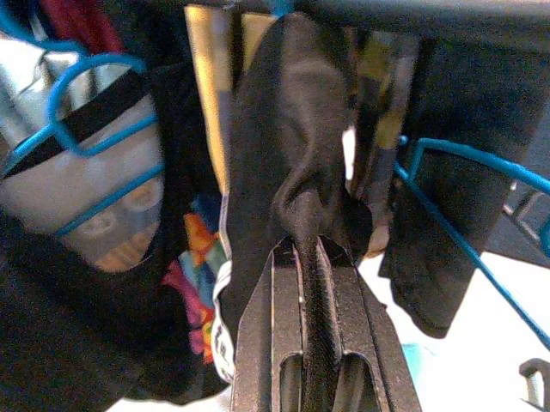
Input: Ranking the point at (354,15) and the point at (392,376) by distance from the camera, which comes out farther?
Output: the point at (354,15)
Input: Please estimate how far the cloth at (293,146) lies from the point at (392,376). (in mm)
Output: 80 mm
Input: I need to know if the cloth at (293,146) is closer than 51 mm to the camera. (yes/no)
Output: no
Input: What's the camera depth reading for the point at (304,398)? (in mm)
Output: 68 mm
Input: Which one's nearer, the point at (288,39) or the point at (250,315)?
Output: the point at (250,315)
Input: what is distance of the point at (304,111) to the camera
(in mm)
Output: 123 mm
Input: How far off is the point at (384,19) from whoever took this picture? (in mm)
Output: 131 mm
